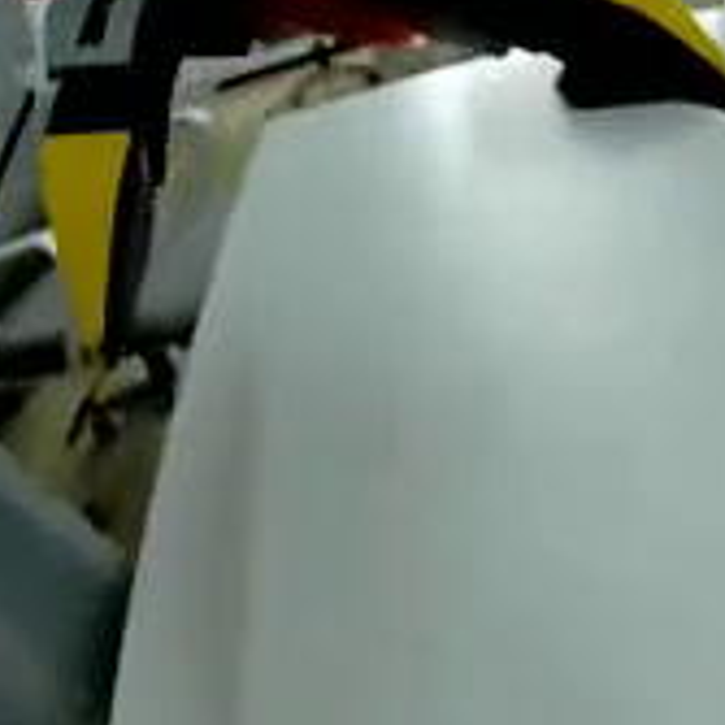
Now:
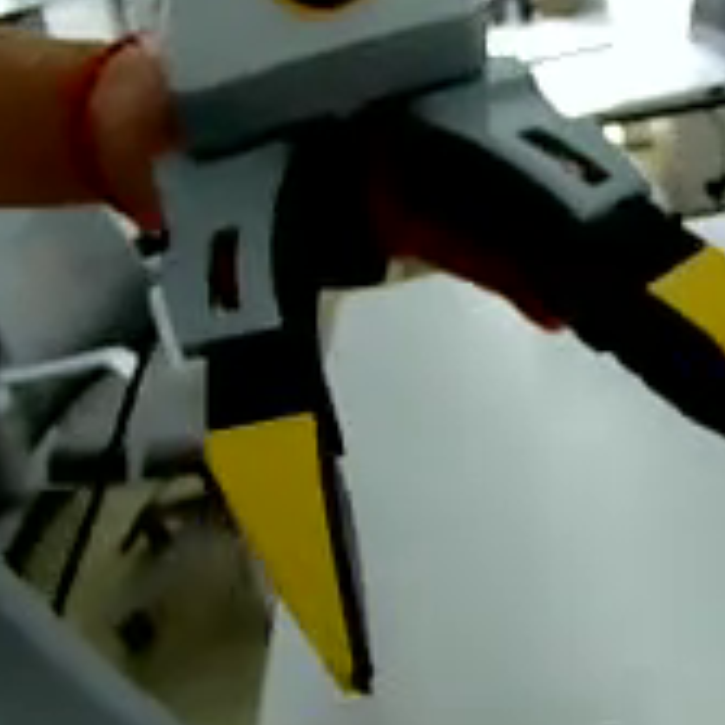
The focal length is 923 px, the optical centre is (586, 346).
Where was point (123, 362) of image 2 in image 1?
[50, 242]
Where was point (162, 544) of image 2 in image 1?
[109, 438]
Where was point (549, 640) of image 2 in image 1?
[479, 384]
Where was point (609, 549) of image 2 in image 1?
[546, 295]
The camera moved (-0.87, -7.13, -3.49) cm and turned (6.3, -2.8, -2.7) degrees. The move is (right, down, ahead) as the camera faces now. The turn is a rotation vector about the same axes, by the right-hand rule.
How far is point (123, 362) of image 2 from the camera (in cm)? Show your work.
Match in image 1: (50, 242)
Lens distortion: too large to triangulate
Depth ≈ 121.2 cm
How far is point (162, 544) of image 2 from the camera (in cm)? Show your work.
Match in image 1: (109, 438)
Lens distortion: too large to triangulate
Depth ≈ 162.8 cm
